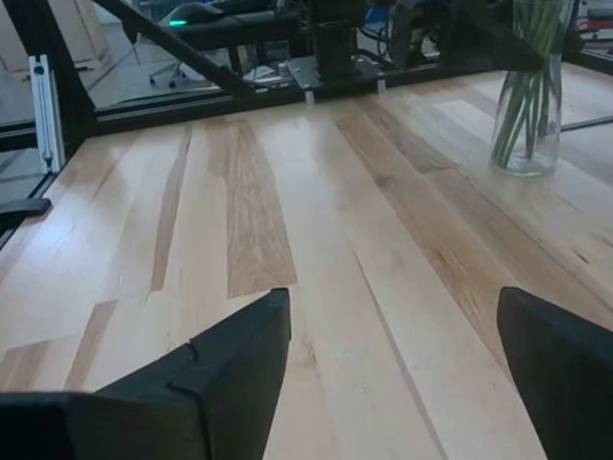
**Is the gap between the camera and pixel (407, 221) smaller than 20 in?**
yep

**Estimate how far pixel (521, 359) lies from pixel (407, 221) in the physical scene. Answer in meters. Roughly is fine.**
Close to 0.25 m.

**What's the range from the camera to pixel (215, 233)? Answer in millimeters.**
It's 357 mm away.

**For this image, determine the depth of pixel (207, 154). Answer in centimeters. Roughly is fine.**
Close to 50 cm.

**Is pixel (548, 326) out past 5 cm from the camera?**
yep

